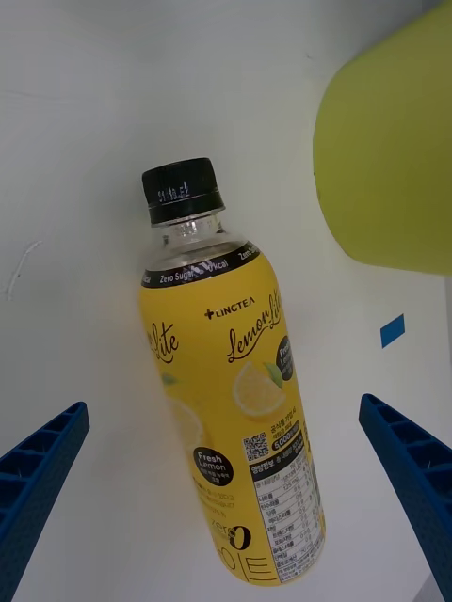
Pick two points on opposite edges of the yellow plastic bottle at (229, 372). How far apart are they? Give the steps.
Physical span ≈ 6.0 cm
Edges: (164, 389), (293, 357)
Span in pixels = √((293 - 164)² + (389 - 357)²) = 133 px
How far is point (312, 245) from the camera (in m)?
0.26
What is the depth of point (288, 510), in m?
0.17
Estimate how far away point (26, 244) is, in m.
0.15
